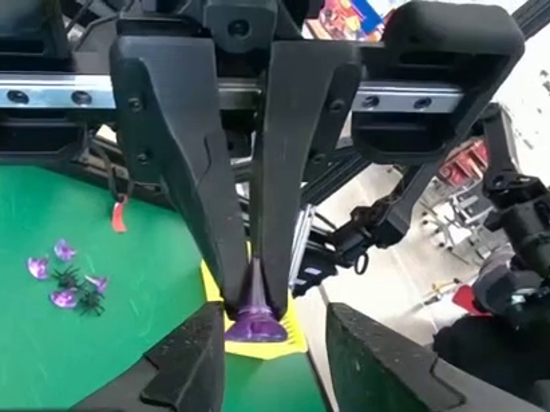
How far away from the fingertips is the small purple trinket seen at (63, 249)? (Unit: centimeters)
37.3cm.
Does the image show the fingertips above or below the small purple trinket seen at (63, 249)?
Below.
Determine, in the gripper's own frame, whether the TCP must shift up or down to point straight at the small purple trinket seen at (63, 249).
Down.
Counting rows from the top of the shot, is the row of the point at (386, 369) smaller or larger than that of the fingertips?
Larger.
